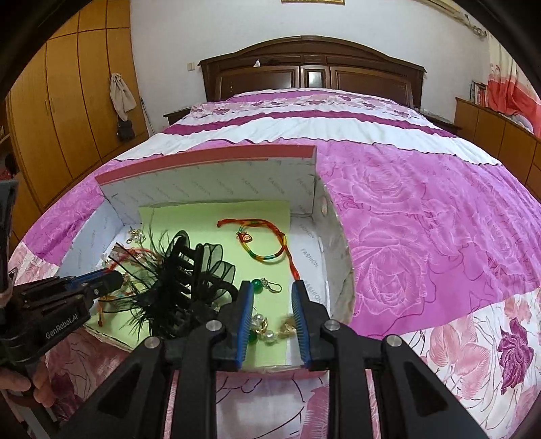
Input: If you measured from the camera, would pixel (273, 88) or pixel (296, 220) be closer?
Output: Pixel (296, 220)
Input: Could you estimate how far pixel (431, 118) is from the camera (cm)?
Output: 112.9 cm
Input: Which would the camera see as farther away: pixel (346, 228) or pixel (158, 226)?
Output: Pixel (158, 226)
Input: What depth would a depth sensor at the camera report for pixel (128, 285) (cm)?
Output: 17.0 cm
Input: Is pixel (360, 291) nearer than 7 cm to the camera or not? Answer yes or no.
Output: No
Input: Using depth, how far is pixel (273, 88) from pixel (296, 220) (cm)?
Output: 169.7 cm
